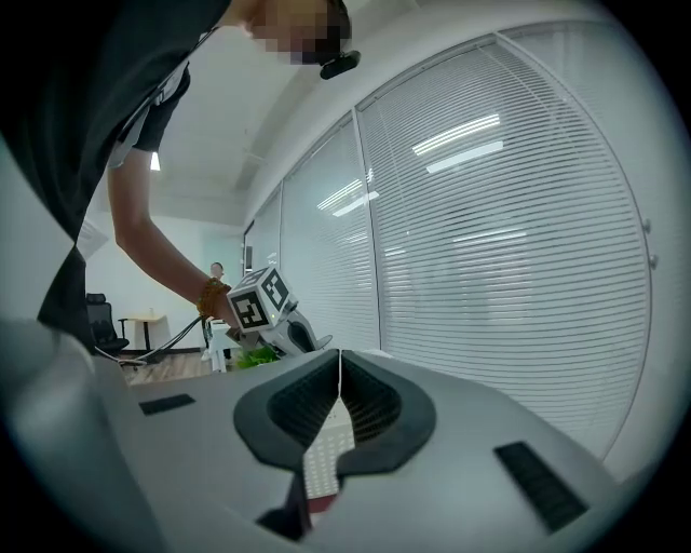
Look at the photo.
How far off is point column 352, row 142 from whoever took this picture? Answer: 0.925 m.
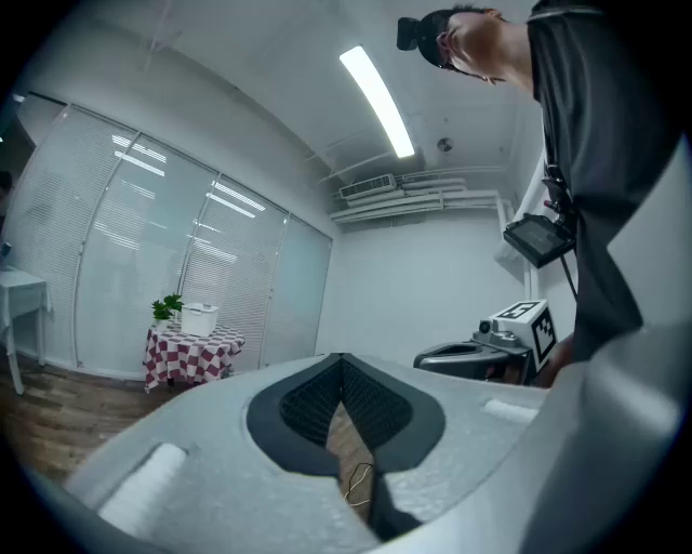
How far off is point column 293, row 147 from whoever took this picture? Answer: 2.275 m.
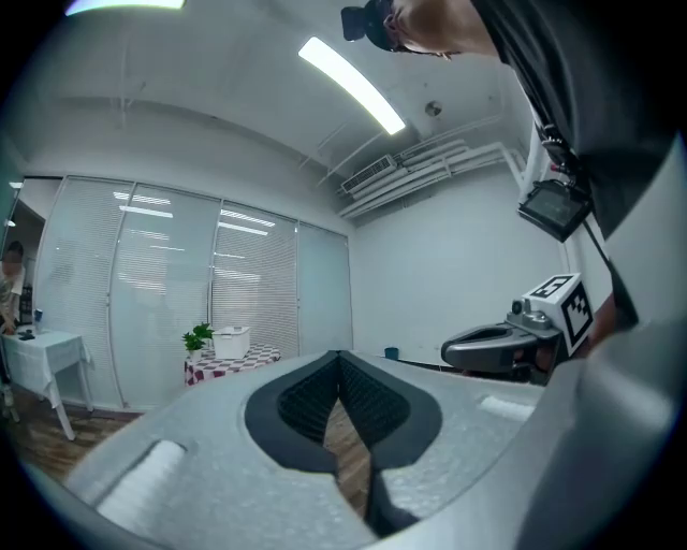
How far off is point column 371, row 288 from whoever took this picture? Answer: 2.854 m.
